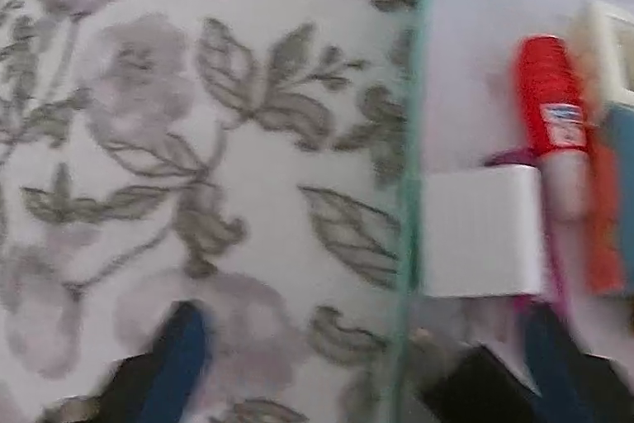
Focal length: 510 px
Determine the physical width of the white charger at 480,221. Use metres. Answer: 0.040 metres
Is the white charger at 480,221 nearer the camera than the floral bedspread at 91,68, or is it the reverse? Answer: The white charger
